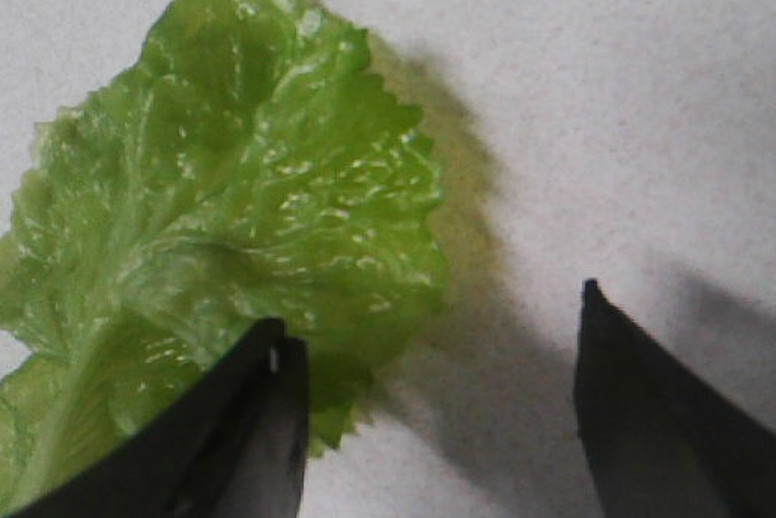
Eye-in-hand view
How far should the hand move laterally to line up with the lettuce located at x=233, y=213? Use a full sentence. Lining my fingers up with the lettuce located at x=233, y=213 takes a sideways move of 4.1 cm to the left.
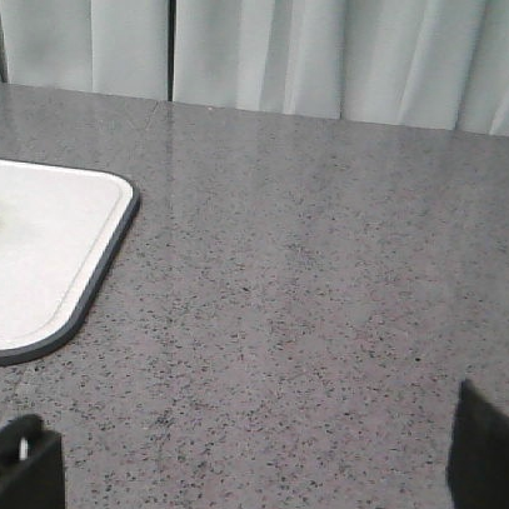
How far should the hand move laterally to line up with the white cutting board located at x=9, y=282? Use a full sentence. Lining my fingers up with the white cutting board located at x=9, y=282 takes a sideways move of 16.0 cm to the left.
